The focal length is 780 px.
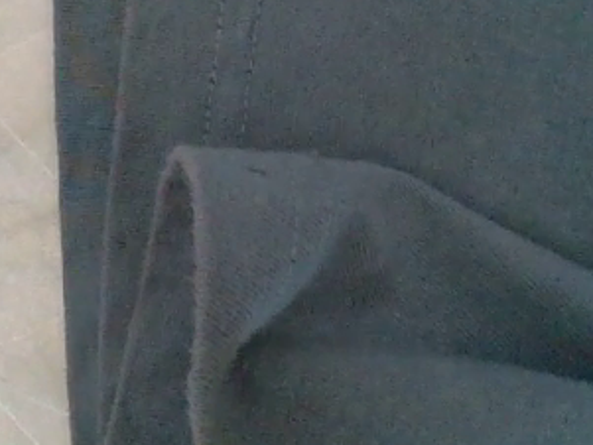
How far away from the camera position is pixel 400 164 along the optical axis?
0.126m

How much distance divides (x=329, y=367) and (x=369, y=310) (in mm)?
11

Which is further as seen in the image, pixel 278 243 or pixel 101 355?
pixel 101 355

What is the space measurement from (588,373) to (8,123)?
0.340 ft

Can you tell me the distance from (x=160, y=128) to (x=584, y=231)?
69mm

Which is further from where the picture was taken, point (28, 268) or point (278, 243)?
point (28, 268)

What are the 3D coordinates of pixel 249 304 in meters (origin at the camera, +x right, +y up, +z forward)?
(-0.007, -0.012, 0.109)

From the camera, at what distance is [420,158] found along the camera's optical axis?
12.6 centimetres

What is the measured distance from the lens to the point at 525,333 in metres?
0.125

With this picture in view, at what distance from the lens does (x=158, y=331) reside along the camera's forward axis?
0.132 meters

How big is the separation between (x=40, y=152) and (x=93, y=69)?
1.8 centimetres

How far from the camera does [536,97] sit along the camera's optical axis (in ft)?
0.404

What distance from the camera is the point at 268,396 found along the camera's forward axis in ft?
0.394

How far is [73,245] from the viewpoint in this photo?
13.3 centimetres

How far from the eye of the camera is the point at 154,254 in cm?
13.1

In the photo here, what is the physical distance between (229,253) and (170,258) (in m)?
0.024

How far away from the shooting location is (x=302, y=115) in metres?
0.126

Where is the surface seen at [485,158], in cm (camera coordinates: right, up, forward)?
(2.9, 1.0, 12.5)

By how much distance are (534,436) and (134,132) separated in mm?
79

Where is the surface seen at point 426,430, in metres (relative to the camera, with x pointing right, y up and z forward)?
(0.020, -0.032, 0.123)
